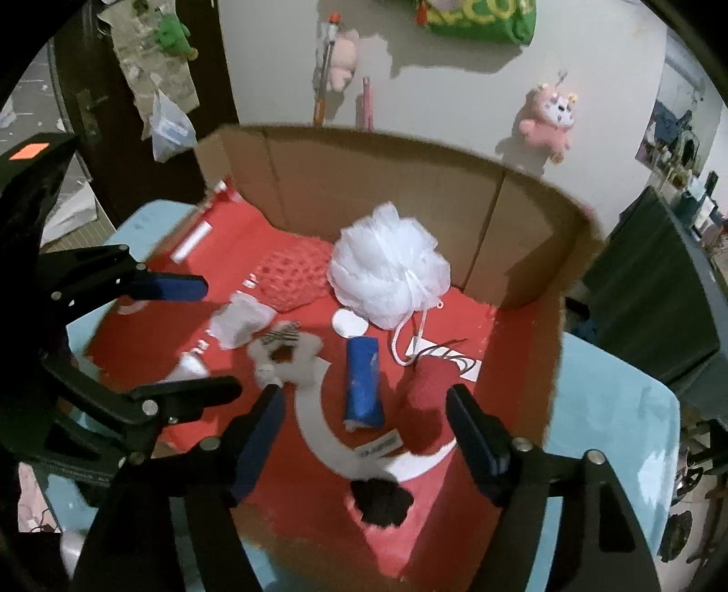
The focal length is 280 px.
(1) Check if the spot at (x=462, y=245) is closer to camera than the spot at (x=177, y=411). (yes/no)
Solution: No
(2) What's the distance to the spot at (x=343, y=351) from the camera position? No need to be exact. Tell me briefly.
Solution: Maybe 23 cm.
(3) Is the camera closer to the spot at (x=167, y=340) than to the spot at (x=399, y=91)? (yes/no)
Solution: Yes
